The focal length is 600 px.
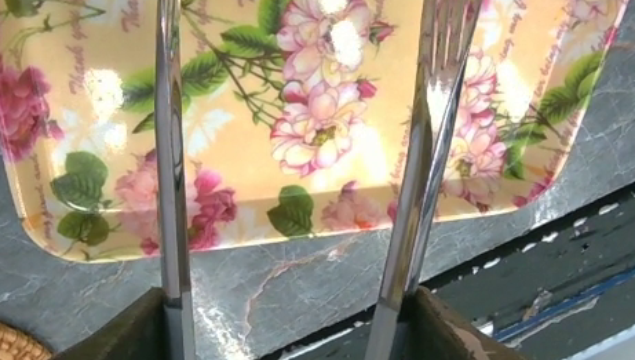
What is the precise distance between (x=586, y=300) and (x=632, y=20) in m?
0.165

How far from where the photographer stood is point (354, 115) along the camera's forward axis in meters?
0.224

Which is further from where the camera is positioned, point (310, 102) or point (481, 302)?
point (481, 302)

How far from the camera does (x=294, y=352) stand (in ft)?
0.958

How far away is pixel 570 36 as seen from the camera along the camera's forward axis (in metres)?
0.236

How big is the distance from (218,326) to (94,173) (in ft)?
0.320

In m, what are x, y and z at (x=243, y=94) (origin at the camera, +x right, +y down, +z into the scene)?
(-0.026, -0.029, 0.204)

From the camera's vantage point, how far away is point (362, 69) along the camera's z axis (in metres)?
0.215

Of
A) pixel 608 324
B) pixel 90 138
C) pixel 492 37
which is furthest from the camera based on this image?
pixel 608 324

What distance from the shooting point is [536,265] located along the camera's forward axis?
31.5cm

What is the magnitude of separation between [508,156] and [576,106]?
0.111 feet

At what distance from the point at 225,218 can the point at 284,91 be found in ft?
0.173

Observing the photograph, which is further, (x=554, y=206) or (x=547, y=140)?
(x=554, y=206)

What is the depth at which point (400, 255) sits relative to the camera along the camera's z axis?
131mm

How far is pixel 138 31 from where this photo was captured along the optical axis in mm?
182

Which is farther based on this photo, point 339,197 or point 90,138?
point 339,197

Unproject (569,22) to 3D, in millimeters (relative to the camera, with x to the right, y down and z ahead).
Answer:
(96, -59, 234)

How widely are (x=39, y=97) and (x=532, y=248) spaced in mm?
239

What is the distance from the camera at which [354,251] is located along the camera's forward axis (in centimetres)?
26.8

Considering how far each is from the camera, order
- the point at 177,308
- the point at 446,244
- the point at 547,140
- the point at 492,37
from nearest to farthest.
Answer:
the point at 177,308, the point at 492,37, the point at 547,140, the point at 446,244

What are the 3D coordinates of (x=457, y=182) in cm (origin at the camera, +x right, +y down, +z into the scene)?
(6.0, 0.2, 25.9)

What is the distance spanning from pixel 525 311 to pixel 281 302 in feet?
0.488

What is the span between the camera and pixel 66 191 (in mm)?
203
